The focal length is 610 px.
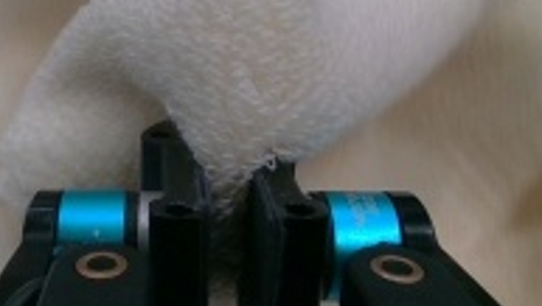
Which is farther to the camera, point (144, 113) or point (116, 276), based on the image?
point (144, 113)

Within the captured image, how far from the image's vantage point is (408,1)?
0.463 ft

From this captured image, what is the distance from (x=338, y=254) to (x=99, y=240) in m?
0.033

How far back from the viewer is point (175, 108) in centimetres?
10.1

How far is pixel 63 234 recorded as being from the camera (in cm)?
8.1

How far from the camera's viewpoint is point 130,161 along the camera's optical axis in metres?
0.120

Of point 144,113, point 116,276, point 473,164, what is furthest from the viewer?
point 473,164

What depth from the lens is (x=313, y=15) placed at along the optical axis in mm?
105

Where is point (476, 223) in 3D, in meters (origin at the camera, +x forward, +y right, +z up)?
(0.207, 0.062, -0.022)

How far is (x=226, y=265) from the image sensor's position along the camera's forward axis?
103mm

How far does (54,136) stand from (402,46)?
73 mm

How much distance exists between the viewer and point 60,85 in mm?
113

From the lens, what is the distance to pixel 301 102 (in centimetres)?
10.2

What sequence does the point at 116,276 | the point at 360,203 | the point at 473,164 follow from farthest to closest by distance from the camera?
the point at 473,164, the point at 360,203, the point at 116,276

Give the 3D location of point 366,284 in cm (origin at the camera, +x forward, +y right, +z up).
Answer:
(7.3, 1.0, -1.5)

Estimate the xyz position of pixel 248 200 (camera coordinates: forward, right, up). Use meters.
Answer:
(0.097, -0.004, -0.008)

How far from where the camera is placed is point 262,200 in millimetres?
89

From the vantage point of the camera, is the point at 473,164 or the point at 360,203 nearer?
the point at 360,203

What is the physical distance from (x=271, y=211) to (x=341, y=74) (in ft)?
0.116

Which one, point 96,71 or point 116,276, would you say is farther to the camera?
point 96,71

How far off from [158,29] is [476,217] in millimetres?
144
